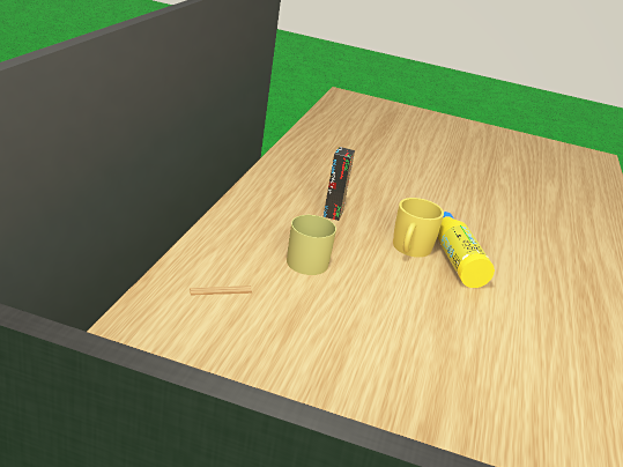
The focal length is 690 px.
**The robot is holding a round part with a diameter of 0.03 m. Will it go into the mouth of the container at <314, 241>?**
yes

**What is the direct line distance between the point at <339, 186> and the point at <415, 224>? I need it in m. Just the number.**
0.15

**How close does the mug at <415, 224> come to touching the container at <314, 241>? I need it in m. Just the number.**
0.12

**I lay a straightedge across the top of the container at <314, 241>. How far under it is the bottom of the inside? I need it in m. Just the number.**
0.06

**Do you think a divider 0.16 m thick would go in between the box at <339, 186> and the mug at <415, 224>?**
no

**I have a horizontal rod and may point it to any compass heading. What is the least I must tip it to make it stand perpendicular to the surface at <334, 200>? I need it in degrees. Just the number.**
0

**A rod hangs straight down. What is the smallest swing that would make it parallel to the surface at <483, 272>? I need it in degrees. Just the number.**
0

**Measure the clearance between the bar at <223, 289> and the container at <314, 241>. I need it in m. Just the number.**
0.08

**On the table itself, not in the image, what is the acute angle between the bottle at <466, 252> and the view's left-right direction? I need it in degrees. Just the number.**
82

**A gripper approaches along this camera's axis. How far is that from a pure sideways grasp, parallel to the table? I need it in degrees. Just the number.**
30

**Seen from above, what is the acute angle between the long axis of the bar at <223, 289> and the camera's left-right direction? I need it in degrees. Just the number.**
15

